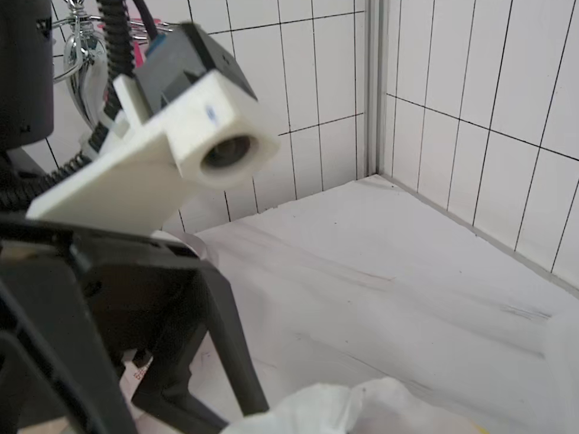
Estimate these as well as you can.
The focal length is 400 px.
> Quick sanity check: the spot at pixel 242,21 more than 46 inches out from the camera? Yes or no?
no
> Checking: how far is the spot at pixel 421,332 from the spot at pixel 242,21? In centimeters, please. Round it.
Approximately 48 centimeters.
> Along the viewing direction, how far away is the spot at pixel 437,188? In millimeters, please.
It's 671 millimeters away.
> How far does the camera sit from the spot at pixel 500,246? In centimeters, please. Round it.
Maybe 57 centimeters.
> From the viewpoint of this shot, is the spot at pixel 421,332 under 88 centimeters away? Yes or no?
yes
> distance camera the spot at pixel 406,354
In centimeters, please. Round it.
The camera is 41 centimeters from the spot at pixel 406,354.
